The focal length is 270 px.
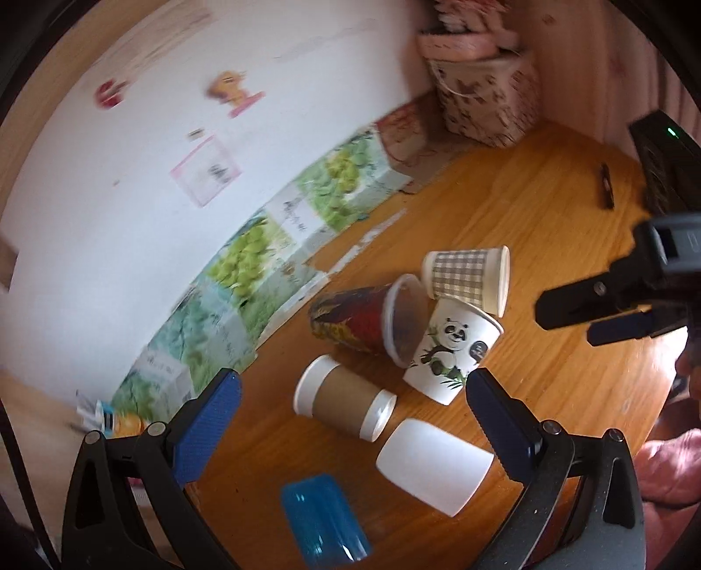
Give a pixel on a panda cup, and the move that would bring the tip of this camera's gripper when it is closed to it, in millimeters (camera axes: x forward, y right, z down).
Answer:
[454,349], offset (81, 87, 12)

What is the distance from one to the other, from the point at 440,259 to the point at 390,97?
29.9 centimetres

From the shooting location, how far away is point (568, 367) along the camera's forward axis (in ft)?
0.666

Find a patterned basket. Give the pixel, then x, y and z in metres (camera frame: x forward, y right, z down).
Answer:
[486,101], at (0.308, 0.217, -0.304)

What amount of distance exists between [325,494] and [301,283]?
0.289 m

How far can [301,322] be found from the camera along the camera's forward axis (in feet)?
1.213

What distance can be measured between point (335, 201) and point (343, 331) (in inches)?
9.85

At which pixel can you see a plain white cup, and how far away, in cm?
(432, 463), 17.8 cm

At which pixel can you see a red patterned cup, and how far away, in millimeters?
[364,318], 245 millimeters

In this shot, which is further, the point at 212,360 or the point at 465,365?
the point at 212,360

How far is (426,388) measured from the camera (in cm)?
21.4

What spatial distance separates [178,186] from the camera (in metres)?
0.271

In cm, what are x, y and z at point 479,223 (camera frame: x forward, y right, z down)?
(32.8, 17.3, -9.4)

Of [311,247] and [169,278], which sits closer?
[169,278]

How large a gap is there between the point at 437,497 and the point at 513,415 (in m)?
0.159

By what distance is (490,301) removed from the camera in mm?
225

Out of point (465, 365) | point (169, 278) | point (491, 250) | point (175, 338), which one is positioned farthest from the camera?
point (175, 338)

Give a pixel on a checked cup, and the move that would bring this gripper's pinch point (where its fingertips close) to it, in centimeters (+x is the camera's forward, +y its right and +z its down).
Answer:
[469, 274], offset (10.7, 11.2, -5.2)

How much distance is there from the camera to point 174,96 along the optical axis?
0.648 feet

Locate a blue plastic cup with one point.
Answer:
(324, 526)

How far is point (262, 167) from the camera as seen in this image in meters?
0.325

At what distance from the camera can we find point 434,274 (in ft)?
0.861

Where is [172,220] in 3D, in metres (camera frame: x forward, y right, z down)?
(0.290, -0.235, -0.096)
